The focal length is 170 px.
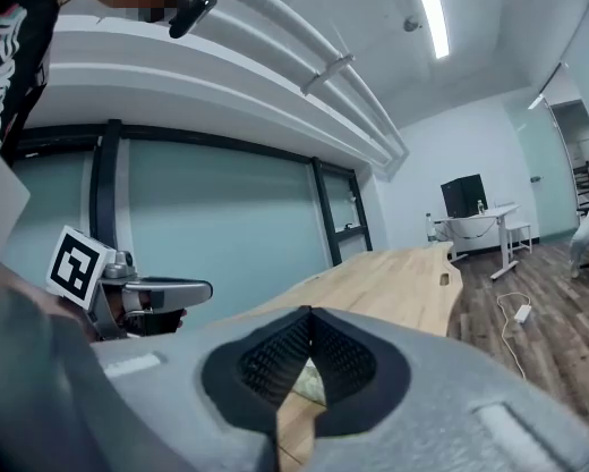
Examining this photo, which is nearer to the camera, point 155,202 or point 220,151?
point 155,202

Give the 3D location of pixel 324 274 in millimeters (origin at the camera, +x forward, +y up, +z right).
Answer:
(1080, -245, 190)

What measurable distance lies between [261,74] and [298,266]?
1.465m

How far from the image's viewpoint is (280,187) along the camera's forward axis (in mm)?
1466

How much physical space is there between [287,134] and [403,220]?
2.694 m

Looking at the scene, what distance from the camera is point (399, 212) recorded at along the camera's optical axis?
9.396 ft

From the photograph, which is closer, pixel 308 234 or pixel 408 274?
pixel 408 274

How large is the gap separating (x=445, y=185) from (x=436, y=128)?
1325mm

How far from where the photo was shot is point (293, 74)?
82.0 cm

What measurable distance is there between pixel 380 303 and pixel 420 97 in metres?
3.824

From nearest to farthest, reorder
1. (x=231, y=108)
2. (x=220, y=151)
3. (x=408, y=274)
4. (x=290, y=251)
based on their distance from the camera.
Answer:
1. (x=408, y=274)
2. (x=231, y=108)
3. (x=220, y=151)
4. (x=290, y=251)

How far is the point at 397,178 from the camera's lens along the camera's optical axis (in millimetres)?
2799

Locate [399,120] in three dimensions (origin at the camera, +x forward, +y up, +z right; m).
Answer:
(2.520, 2.193, 1.990)

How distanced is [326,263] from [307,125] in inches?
52.98

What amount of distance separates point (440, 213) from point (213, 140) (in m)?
3.329

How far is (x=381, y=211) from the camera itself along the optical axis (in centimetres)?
219.3

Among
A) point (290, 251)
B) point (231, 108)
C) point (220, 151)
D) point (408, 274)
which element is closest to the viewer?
point (408, 274)

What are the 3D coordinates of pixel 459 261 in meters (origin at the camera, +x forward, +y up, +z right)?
(2.102, -0.474, 2.675)

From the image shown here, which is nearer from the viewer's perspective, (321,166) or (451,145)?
(321,166)

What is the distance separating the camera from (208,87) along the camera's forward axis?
70.3 centimetres

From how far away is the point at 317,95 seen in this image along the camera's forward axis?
3.426 feet

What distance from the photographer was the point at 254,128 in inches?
41.37

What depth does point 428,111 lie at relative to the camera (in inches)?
82.63
